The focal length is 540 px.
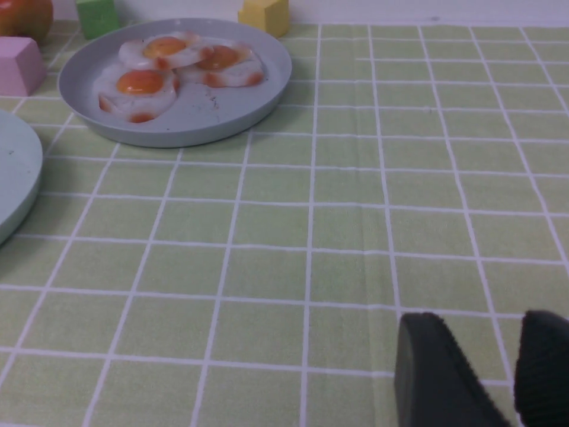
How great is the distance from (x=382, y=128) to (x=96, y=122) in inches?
8.18

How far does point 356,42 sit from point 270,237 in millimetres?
263

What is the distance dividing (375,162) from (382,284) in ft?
0.355

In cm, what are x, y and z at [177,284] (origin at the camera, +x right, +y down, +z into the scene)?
(-5.9, 4.0, 29.6)

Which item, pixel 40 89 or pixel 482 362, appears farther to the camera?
pixel 40 89

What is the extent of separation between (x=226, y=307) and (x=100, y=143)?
18.2 cm

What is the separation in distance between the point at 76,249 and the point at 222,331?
0.109 metres

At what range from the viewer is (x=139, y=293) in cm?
29.2

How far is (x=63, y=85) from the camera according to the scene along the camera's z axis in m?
0.423

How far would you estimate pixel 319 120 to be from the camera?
0.413m

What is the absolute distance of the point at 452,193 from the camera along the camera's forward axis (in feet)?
1.142

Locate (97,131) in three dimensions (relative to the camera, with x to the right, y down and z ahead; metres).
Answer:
(-0.138, -0.060, 0.395)

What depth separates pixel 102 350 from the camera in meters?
0.265

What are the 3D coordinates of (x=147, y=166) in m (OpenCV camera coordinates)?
(-0.096, -0.033, 0.373)

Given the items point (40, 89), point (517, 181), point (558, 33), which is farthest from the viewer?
point (558, 33)

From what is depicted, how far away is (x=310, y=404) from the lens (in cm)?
24.5

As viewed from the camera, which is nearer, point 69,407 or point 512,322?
point 69,407

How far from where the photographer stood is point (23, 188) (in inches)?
13.76

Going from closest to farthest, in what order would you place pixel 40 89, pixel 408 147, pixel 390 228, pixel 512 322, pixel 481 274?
pixel 512 322, pixel 481 274, pixel 390 228, pixel 408 147, pixel 40 89

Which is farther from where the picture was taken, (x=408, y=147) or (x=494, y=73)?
(x=494, y=73)

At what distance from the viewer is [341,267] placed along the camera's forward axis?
11.97 inches

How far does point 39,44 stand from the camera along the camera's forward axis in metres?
0.513

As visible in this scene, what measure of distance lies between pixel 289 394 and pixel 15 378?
132 millimetres
